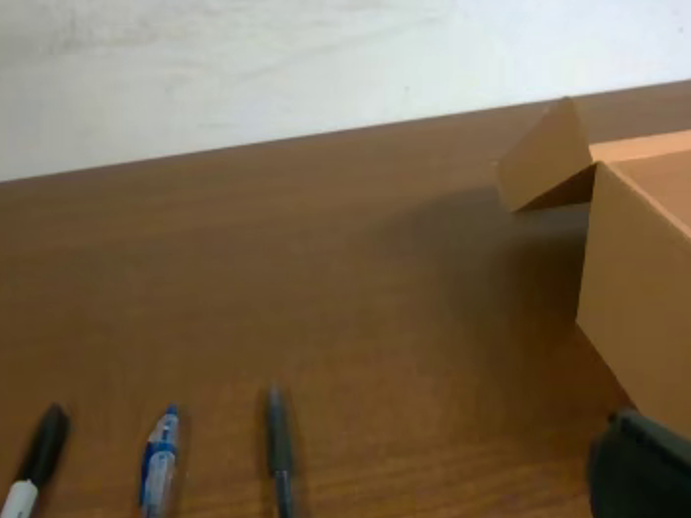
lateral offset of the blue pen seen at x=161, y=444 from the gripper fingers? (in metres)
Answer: Left: 0.062 m.
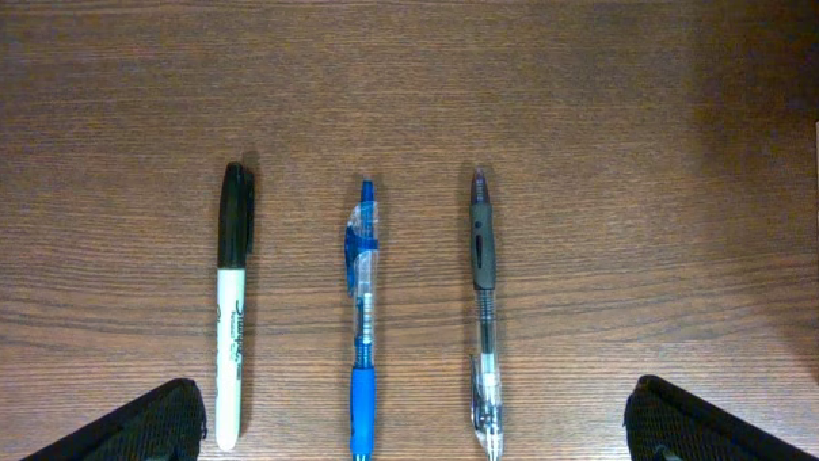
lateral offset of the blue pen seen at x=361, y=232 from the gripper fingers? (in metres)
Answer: Left: 0.028 m.
